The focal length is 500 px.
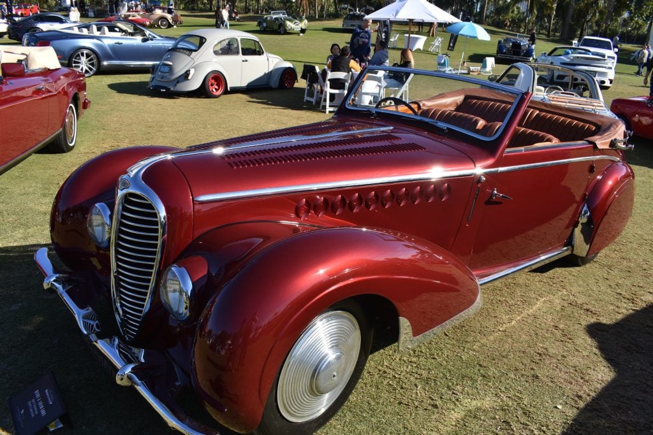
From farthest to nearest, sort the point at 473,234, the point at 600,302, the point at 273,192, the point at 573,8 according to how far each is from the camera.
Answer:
the point at 573,8
the point at 600,302
the point at 473,234
the point at 273,192

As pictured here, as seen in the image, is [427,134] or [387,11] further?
[387,11]

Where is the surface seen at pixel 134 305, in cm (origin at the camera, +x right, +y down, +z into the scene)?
(-98, 45, 258)

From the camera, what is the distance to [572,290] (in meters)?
4.21

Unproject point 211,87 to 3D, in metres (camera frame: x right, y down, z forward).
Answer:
(-2.61, -2.94, 11.41)

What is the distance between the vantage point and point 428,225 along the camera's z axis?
127 inches

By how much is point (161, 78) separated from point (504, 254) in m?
9.46

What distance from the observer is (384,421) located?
8.63 ft

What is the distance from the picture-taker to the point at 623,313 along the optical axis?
3893 millimetres

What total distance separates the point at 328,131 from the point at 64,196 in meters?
1.76

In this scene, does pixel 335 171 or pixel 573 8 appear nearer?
pixel 335 171

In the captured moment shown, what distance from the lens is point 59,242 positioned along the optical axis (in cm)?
317

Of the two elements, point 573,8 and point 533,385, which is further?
point 573,8

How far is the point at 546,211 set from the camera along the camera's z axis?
3.84 m

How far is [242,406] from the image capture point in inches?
80.8

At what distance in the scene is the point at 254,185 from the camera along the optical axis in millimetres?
2668

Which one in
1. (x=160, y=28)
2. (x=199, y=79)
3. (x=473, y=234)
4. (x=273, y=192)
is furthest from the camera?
(x=160, y=28)

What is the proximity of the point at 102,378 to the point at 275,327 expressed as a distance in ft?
4.37

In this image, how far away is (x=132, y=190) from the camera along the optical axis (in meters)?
2.54

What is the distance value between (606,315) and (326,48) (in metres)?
23.4

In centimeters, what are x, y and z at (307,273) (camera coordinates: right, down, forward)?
(-8, 24, 216)

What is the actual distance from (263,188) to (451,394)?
157 centimetres

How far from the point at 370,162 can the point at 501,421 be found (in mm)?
1604
